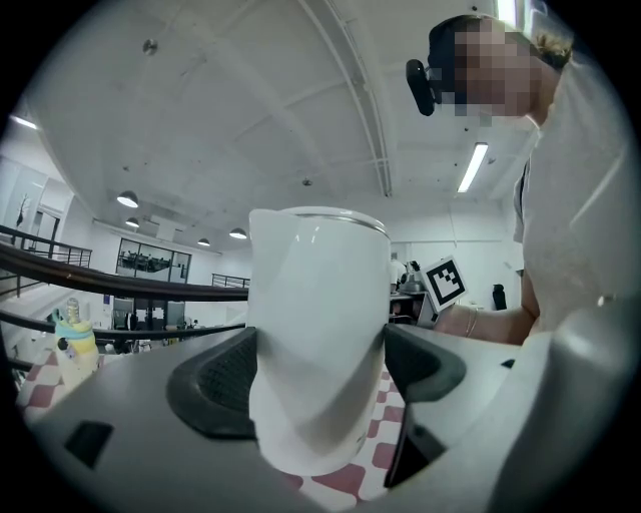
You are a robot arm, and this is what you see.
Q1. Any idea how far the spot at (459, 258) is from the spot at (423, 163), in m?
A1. Somewhere around 2.193 m.

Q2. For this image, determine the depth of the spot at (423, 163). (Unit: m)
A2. Approximately 2.412 m.

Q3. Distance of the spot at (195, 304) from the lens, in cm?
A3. Looks like 575.8 cm.

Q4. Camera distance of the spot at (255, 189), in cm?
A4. Its depth is about 383.2 cm.

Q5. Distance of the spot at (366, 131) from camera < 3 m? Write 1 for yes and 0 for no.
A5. 1

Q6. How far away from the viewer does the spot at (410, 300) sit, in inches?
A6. 7.5 in.

